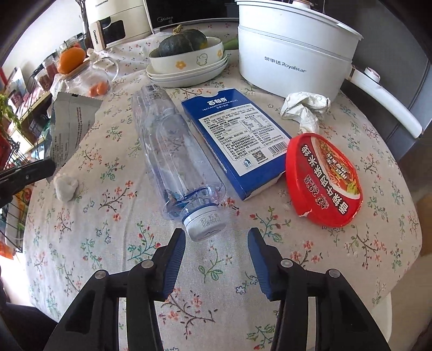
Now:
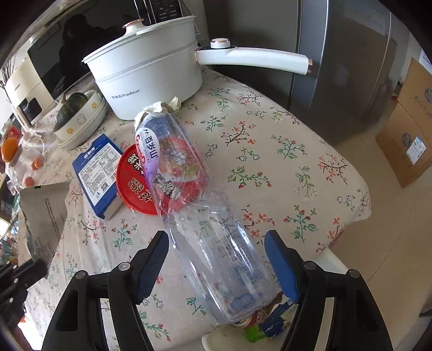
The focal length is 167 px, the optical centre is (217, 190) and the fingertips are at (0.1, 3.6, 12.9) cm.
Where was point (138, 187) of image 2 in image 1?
[314, 188]
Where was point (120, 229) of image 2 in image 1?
[264, 219]
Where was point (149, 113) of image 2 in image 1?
[312, 101]
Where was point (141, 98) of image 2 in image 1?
[298, 79]
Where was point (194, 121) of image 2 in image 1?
[337, 131]
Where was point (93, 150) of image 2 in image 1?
[223, 101]
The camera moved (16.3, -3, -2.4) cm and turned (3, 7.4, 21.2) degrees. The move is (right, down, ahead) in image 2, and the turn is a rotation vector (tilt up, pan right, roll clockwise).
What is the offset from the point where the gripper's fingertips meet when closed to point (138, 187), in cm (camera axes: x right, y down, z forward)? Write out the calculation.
Same point in image 1: (314, 188)
Lens distortion: too large to triangulate
Estimated depth ≈ 18.4 cm
Right of the camera ≈ -9.5 cm
Down from the camera ≈ -0.3 cm
From the fingertips = (right, down, depth) - fingertips = (-9.5, -0.3, 18.4) - (0.1, 3.6, 12.9) = (-9.6, -3.9, 5.5) cm
Between the fingers? no
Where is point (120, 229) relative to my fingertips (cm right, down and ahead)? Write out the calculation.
Same point in image 1: (264, 219)
Lens distortion: too large to triangulate
Estimated depth ≈ 18.7 cm
Right of the camera ≈ -12.7 cm
Down from the camera ≈ 5.2 cm
From the fingertips = (right, down, depth) - fingertips = (-12.7, 5.2, 18.7) - (0.1, 3.6, 12.9) = (-12.8, 1.6, 5.8) cm
Between the fingers? no
